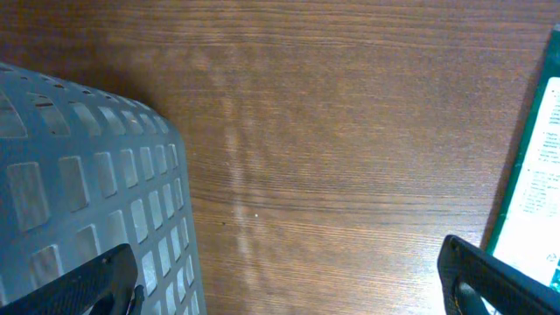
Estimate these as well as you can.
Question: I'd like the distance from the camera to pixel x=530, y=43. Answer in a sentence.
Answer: I'd say 9.7 inches.

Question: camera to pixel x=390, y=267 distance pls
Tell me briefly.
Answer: 11.4 inches from the camera.

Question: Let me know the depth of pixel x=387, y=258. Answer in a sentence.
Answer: The depth is 11.4 inches.

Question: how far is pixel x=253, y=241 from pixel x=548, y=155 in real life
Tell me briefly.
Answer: Straight line: 11.6 inches.

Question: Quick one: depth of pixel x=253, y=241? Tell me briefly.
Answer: 12.1 inches from the camera.

